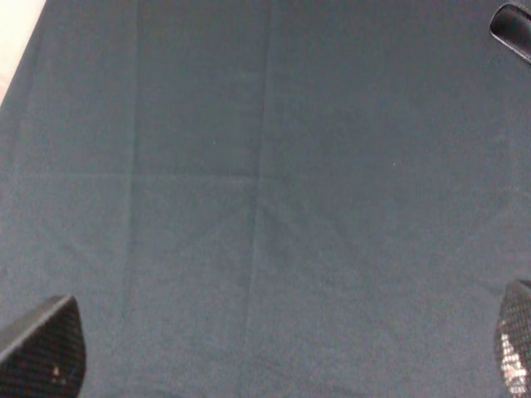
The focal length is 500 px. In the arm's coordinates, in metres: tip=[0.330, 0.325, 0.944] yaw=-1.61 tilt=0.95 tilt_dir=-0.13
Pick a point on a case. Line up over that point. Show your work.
Case: at (514, 28)
Spot straight below the gripper: below the picture
Gap right in the picture ≈ 0.240 m
Gap up in the picture ≈ 0.328 m
Picture right, in the arm's axes = (cos(yaw), sin(yaw)) = (cos(-1.61), sin(-1.61)) = (-0.039, -0.999)
Picture up, in the arm's axes = (-sin(yaw), cos(yaw)) = (0.999, -0.039)
Move = gap right · picture right + gap up · picture up = 0.240 · (-0.039, -0.999) + 0.328 · (0.999, -0.039) = (0.318, -0.253) m
Goal = tip + move = (0.330, 0.325) + (0.318, -0.253) = (0.648, 0.072) m
Length of the move = √(0.318² + (-0.253)²) = 0.406 m
Already lined up (within 0.02 m)? 0.406 ≥ 0.02, so no
